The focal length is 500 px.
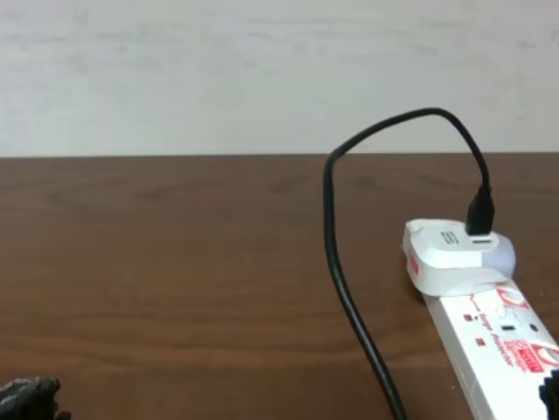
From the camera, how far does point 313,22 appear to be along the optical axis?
21.62 inches

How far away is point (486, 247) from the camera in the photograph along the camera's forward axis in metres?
0.334

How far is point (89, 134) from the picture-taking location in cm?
60.9

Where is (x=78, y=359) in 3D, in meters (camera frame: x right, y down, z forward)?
(-0.133, 0.099, 0.326)

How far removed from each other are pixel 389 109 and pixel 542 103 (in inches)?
7.16

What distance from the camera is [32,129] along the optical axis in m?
0.606

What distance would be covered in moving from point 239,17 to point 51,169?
281mm

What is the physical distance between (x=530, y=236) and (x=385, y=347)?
21.0 cm

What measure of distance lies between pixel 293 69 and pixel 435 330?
0.346 m

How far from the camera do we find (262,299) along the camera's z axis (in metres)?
0.379

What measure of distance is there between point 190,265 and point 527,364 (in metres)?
0.262

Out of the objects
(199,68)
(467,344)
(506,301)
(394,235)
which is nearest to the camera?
(467,344)

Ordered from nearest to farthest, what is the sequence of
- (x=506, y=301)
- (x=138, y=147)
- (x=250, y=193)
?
(x=506, y=301) → (x=250, y=193) → (x=138, y=147)

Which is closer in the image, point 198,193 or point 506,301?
point 506,301

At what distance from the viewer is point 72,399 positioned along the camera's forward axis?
29.7 cm

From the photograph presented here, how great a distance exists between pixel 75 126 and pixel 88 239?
0.206 meters

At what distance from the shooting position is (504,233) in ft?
1.497

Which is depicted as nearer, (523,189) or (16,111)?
(523,189)

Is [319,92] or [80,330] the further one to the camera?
[319,92]

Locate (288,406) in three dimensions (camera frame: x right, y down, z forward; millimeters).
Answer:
(6, 118, 292)

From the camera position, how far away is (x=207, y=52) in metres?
0.564

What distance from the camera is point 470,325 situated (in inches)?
12.36

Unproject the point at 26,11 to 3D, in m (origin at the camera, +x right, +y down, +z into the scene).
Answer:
(-0.272, -0.213, 0.545)
